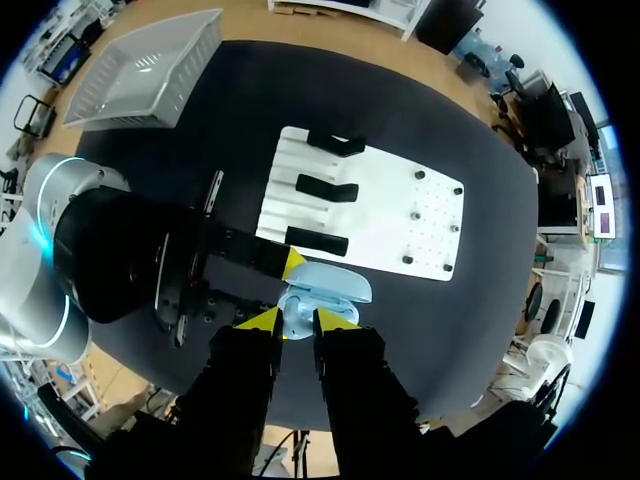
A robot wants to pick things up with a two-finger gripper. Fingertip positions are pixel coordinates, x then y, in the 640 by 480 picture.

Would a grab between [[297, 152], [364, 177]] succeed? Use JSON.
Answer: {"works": false, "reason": "misses"}

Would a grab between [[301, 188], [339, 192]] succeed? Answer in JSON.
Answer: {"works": false, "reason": "too_narrow"}

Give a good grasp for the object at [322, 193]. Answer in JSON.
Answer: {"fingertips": [[320, 208], [327, 175]]}

